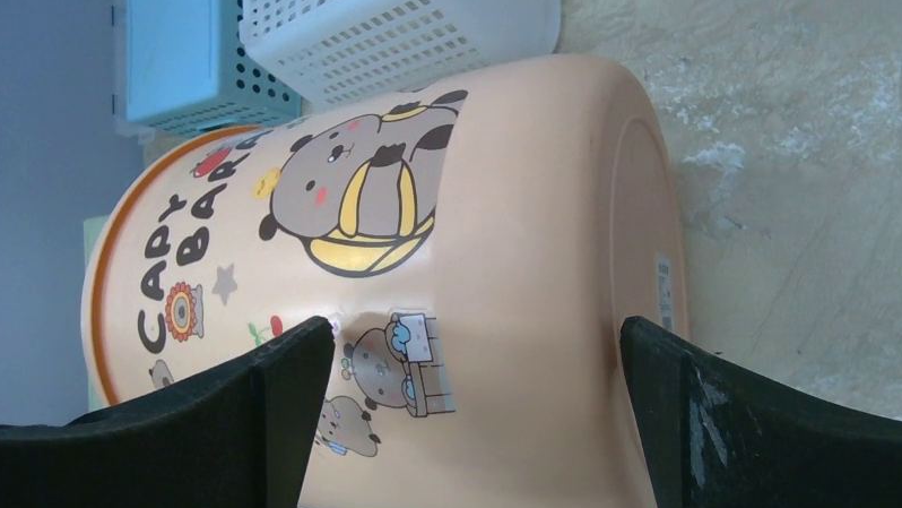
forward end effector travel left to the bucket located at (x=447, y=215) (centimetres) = 1.8
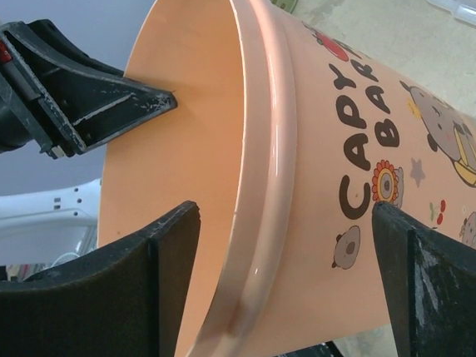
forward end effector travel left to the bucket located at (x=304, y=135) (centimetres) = 1.2
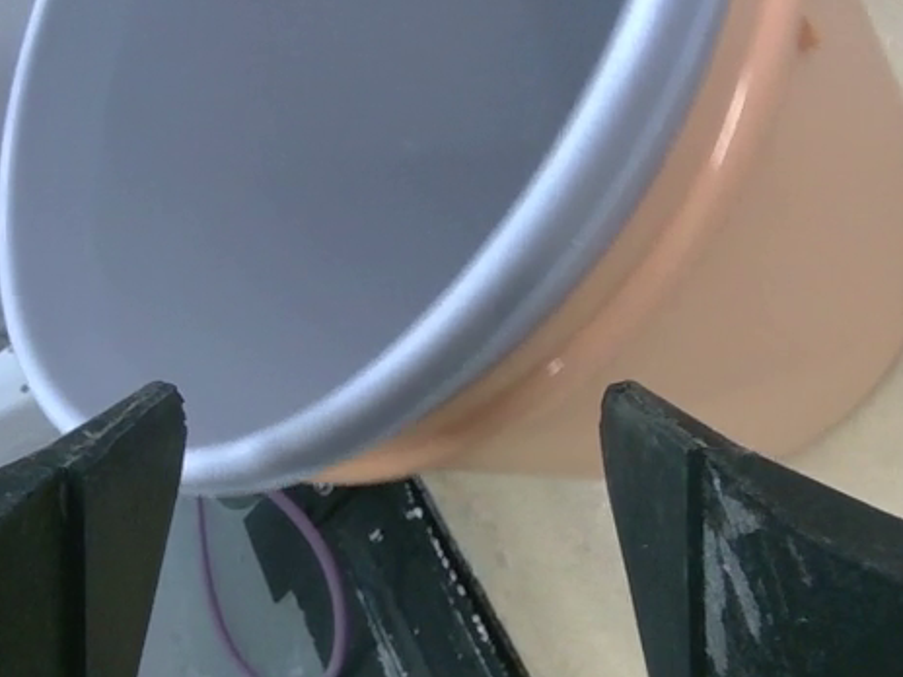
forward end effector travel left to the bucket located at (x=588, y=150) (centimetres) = 2.1
